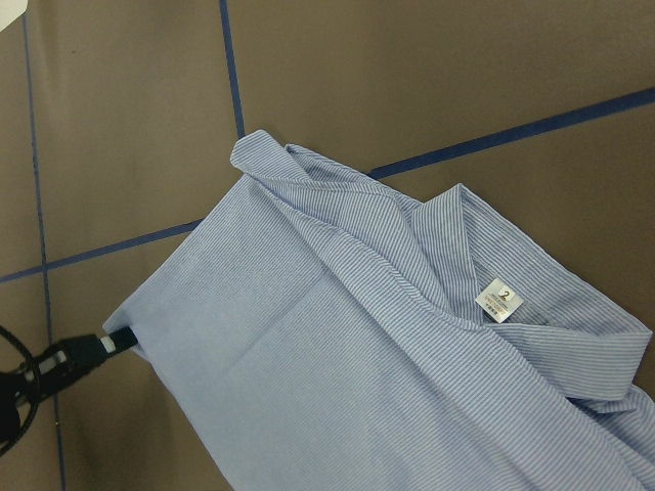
(1) Camera-to-spot at pixel (x=138, y=380) range, in millimeters?
Solution: ~571 mm
(2) What's the camera's distance to the spot at pixel (x=284, y=159), in millimeters?
Solution: ~446 mm
(3) Quick one: depth of the spot at pixel (x=155, y=204), in millimeters?
Solution: ~561 mm
(4) By how much does the camera's distance to the spot at pixel (x=22, y=303) exceed its distance to the spot at pixel (x=498, y=250), in millimeters?
Solution: ~365 mm
